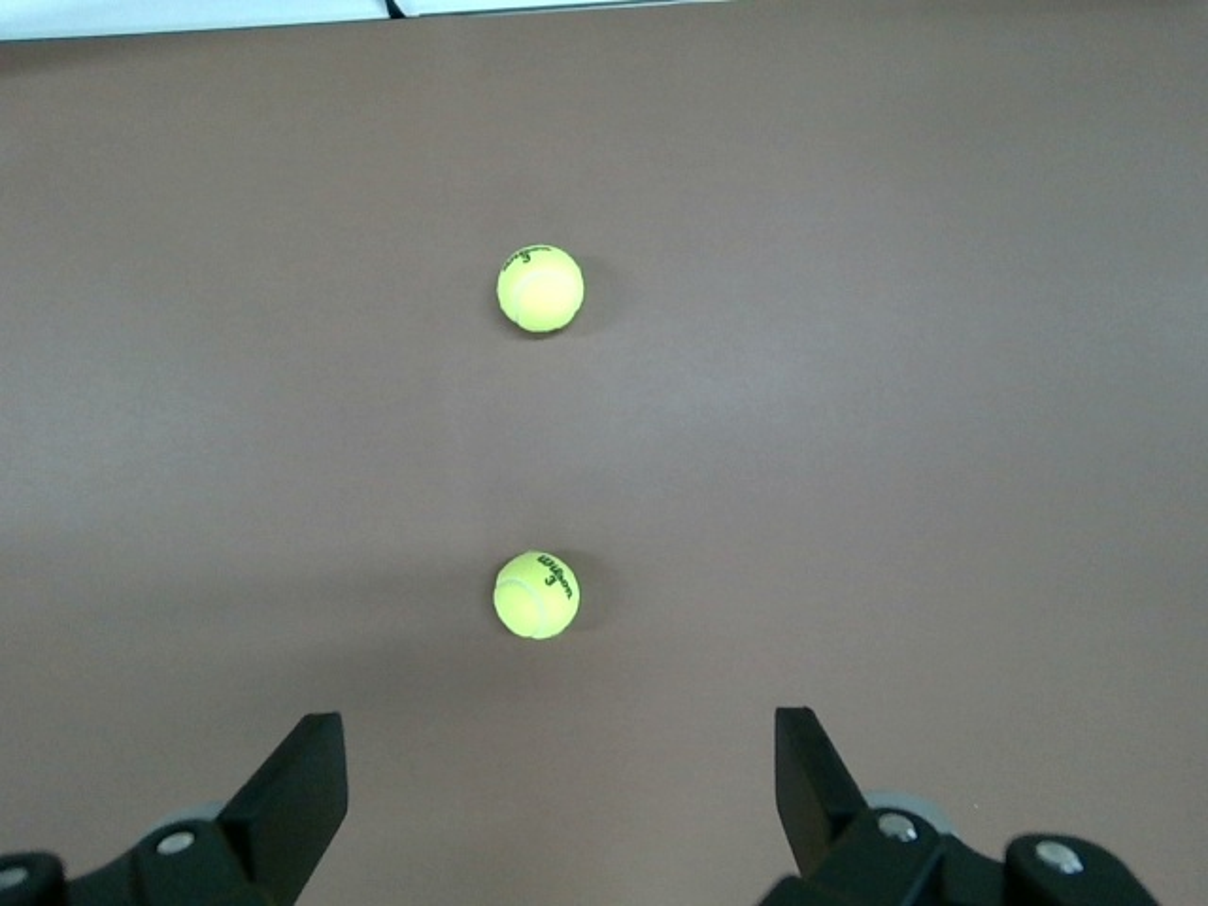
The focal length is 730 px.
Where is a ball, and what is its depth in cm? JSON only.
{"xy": [535, 586], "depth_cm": 56.0}
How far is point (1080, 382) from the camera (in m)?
0.616
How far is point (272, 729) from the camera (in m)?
0.623
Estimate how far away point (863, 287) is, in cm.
61.5
